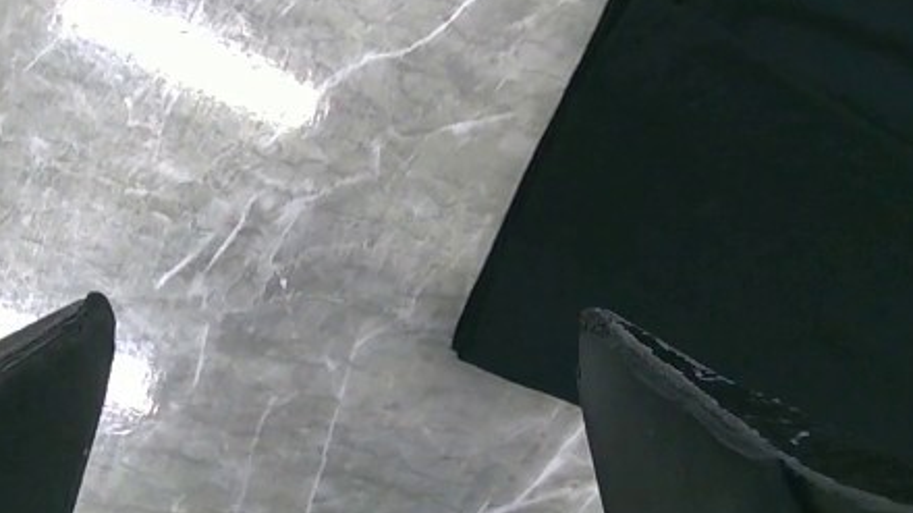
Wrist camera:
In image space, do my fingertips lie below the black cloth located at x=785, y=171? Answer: yes
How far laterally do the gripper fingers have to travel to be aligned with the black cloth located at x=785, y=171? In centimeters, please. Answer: right by 14.8 cm
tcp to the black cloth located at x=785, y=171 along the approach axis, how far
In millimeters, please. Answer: around 116 mm
